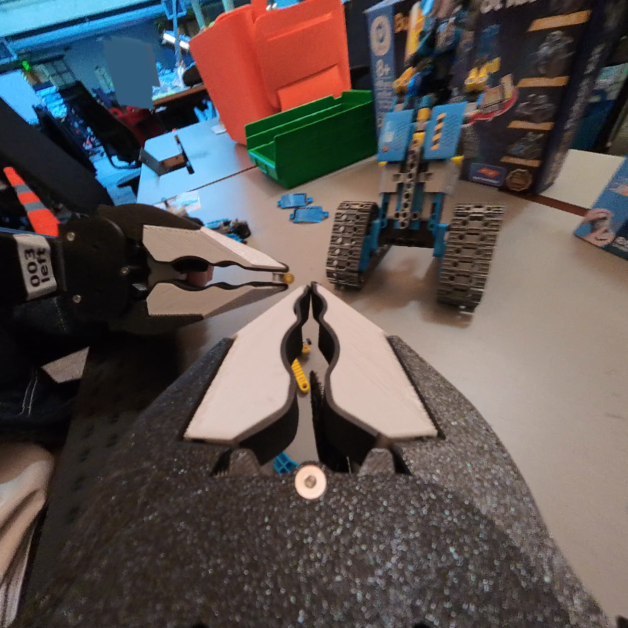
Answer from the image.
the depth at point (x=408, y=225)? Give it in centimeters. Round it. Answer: Roughly 24 centimeters
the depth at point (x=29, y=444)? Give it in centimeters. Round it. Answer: Roughly 26 centimeters
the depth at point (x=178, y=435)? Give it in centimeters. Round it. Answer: Roughly 6 centimeters
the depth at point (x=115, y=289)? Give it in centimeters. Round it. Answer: Roughly 19 centimeters
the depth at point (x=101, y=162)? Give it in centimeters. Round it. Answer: Roughly 392 centimeters
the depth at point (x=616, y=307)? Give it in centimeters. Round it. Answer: Roughly 23 centimeters
